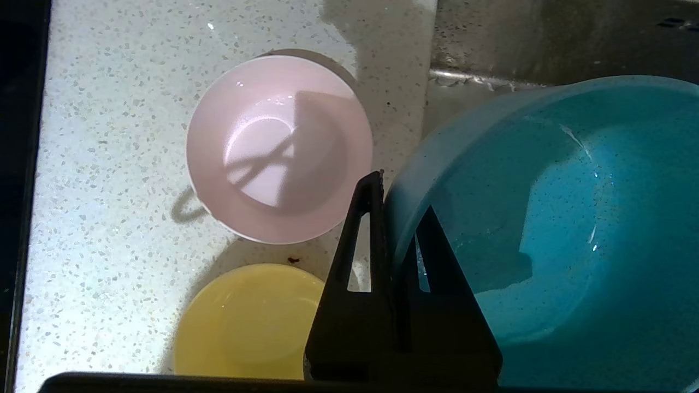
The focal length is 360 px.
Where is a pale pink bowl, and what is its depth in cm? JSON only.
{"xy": [280, 132], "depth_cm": 25.6}
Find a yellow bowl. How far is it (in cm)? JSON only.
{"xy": [246, 322], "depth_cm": 26.9}
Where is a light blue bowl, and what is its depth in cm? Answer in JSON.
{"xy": [554, 178], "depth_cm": 14.6}
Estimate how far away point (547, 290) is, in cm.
15.8
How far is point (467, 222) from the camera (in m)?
0.147
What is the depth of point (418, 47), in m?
0.276
